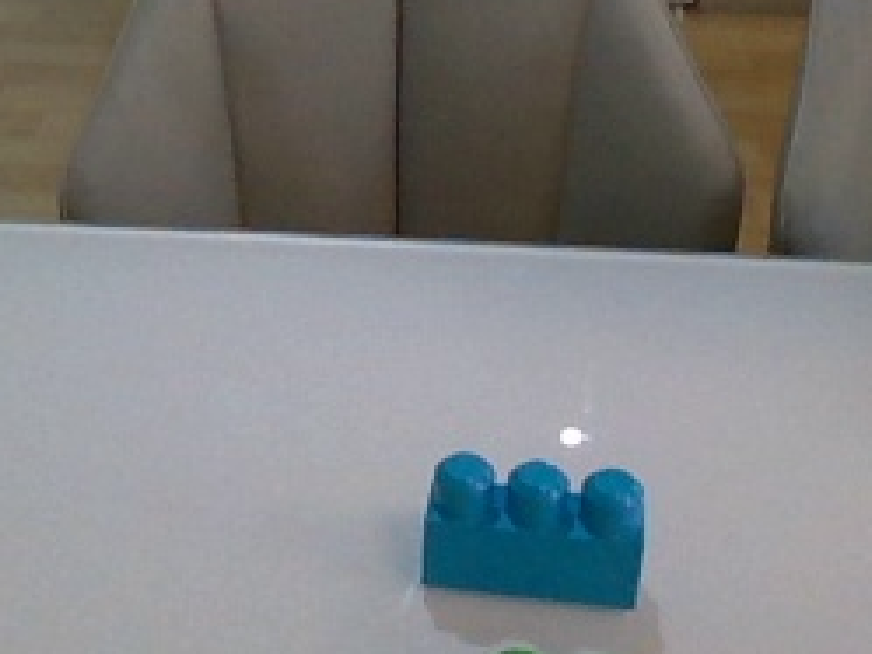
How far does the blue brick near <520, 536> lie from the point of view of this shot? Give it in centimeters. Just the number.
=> 59.9
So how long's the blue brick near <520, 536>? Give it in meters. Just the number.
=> 0.091
